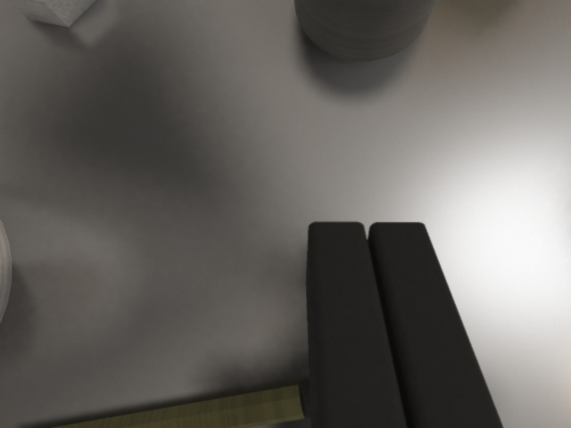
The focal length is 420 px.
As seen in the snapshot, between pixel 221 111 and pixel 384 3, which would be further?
pixel 221 111

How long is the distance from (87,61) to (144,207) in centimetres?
5.3

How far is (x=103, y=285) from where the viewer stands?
0.129 meters

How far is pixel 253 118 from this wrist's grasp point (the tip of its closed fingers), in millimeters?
59

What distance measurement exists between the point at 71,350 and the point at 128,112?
0.246ft

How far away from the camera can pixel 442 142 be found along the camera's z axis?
12.8 cm

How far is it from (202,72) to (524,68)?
3.94 inches

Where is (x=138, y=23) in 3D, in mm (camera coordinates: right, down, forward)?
(-48, -63, 140)

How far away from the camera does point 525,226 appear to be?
12.3 centimetres

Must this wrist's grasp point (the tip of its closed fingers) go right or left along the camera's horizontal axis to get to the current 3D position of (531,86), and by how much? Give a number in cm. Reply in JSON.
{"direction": "right", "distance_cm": 5.7}

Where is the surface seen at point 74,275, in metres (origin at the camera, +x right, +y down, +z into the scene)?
(-0.064, 0.019, 0.130)

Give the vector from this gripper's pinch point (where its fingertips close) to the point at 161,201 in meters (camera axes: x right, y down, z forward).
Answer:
(-0.056, -0.014, 0.032)

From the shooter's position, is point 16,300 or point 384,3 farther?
point 16,300

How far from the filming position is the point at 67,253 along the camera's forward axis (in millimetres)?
131

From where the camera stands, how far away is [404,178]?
0.127 m

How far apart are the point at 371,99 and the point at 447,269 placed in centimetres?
5.6

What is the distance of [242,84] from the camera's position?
0.135 m

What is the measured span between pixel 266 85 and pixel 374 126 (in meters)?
0.036

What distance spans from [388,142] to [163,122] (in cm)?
7.1

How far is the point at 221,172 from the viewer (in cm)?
13.1

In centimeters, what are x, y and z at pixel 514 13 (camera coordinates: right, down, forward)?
(7.1, -6.2, 13.2)

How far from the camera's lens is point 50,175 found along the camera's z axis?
0.441ft

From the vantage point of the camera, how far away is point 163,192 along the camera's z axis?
0.431 ft
